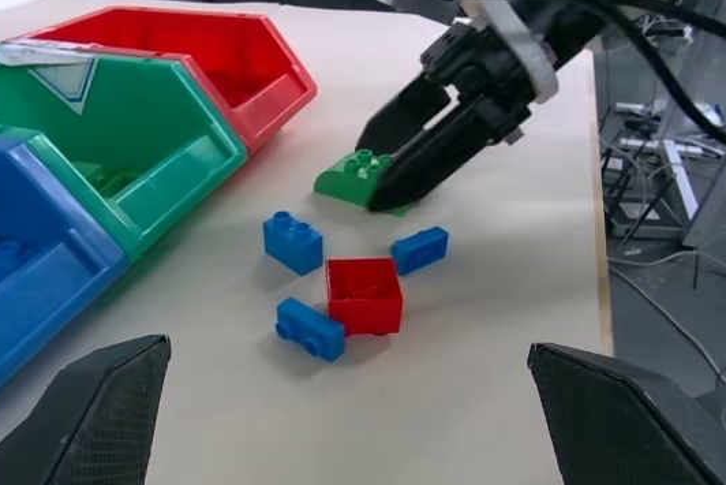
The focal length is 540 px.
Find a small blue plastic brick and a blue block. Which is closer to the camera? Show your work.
Small blue plastic brick: pixel (318, 334), depth ≈ 22.5 cm
Blue block: pixel (422, 249), depth ≈ 27.1 cm
Depths: 22.5 < 27.1
Answer: small blue plastic brick
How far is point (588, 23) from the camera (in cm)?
25.4
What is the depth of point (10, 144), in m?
0.219
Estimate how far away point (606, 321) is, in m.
0.243
